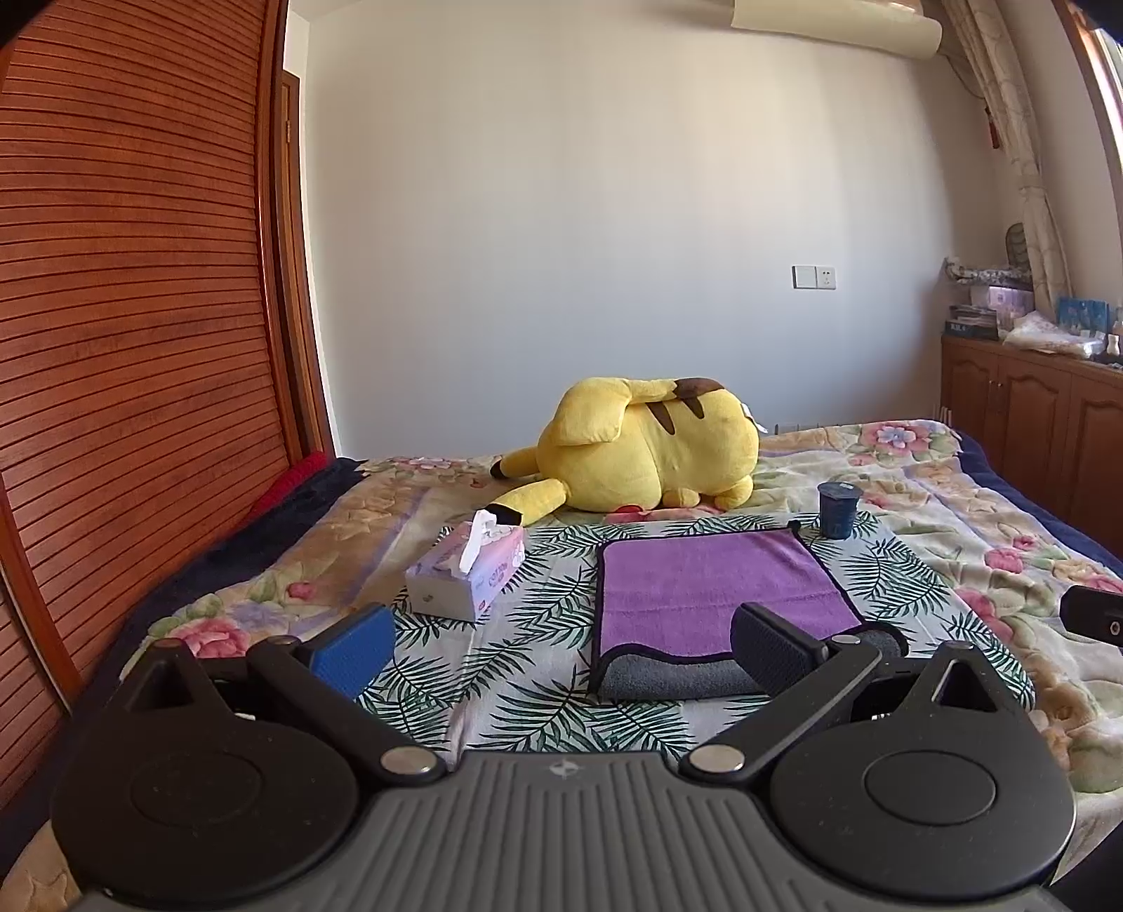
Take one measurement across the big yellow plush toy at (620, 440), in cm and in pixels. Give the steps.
Physical size ≈ 20.8 cm
Endpoints: (616, 378), (626, 505)
Size in pixels = √((626 − 616)² + (505 − 378)²) = 127 px
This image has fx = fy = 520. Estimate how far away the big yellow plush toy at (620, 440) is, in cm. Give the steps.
Distance from the camera = focal length × physical size ÷ size in pixels = 520 × 20.8 ÷ 127 = 85.2 cm
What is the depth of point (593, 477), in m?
0.823
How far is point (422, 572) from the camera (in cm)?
54.7
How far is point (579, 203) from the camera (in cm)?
160.2
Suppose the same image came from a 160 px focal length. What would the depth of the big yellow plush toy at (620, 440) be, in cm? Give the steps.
Distance from the camera = focal length × physical size ÷ size in pixels = 160 × 20.8 ÷ 127 = 26.2 cm
